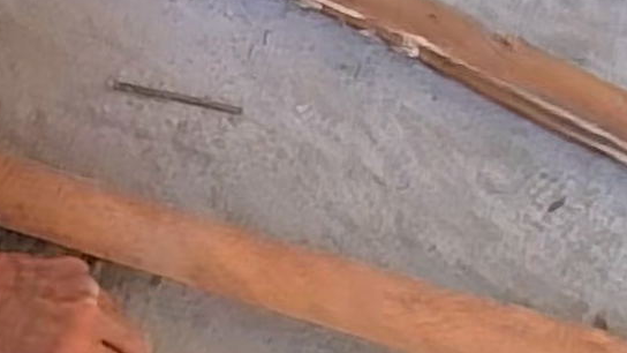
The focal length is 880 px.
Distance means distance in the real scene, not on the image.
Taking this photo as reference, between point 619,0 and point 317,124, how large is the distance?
0.825 ft

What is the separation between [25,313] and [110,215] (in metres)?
0.100

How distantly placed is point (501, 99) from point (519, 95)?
1.6 cm

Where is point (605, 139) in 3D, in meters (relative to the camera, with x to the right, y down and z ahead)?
(0.200, -0.026, 0.608)

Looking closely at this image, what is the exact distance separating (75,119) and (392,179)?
0.240m

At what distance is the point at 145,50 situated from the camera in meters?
0.667

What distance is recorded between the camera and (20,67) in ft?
2.191

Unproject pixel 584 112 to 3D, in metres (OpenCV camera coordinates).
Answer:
(0.182, -0.043, 0.595)

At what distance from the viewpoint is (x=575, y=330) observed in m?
0.556

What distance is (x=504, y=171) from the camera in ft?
2.072

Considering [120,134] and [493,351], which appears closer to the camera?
[493,351]

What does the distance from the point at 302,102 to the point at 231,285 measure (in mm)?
156

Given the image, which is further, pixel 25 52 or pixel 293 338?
pixel 25 52

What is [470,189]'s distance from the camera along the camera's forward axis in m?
0.628

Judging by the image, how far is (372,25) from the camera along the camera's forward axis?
25.02 inches

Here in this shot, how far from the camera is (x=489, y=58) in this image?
61.0cm

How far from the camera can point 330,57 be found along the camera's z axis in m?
0.664

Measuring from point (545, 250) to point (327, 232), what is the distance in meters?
0.151

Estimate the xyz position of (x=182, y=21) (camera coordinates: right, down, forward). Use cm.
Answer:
(-10.2, -12.1, 67.8)

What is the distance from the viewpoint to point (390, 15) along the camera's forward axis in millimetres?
627

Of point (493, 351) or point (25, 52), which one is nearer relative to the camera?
point (493, 351)
